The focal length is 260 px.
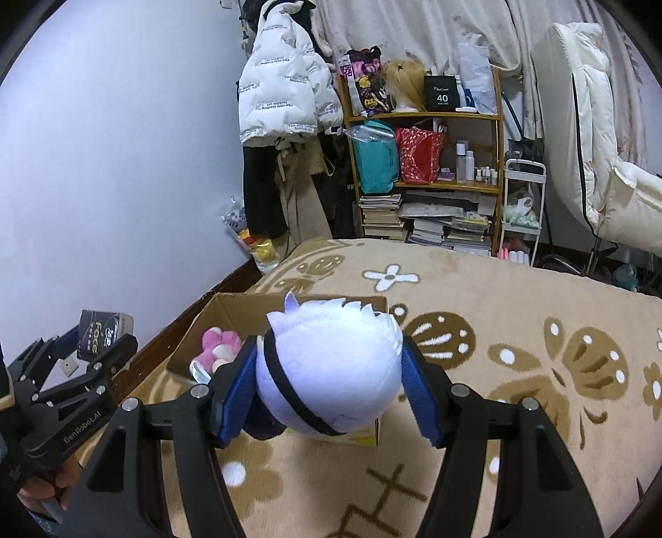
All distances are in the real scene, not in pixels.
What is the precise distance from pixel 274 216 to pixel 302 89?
1.963ft

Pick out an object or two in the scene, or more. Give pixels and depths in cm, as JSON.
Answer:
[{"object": "pale lilac plush doll", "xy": [331, 364], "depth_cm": 9.0}, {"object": "pink plush", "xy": [217, 346], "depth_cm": 28.6}]

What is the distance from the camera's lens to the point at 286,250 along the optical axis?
1294 mm

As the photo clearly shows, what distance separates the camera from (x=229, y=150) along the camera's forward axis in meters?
1.157

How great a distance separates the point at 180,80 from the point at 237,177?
0.646 meters

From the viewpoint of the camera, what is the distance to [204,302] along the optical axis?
1.215 meters

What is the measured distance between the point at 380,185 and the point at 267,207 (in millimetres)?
530

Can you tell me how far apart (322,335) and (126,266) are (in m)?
1.148

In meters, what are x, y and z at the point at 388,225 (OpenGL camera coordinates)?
(0.282, 0.237, -1.200)

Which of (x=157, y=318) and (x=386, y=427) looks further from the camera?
(x=157, y=318)

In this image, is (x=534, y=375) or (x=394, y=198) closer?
(x=534, y=375)

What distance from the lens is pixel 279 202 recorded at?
45.54 inches

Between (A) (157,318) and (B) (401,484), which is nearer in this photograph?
(B) (401,484)

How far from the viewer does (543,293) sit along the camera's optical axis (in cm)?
37.5

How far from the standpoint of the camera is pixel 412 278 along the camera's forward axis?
0.483 meters

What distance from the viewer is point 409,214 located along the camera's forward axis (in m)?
1.144

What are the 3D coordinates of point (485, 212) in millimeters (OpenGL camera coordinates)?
(731, 292, -1023)

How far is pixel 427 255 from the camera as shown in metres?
0.550
